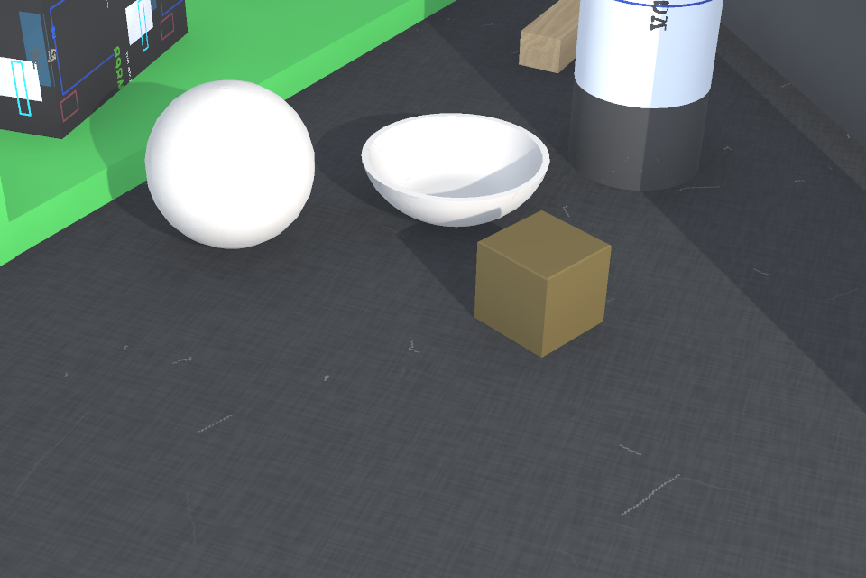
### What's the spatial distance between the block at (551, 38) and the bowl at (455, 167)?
12.8 cm.

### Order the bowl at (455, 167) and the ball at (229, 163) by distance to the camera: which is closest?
The ball.

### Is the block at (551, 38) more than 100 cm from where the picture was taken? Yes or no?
No.

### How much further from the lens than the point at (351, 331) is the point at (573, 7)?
22.2 cm.

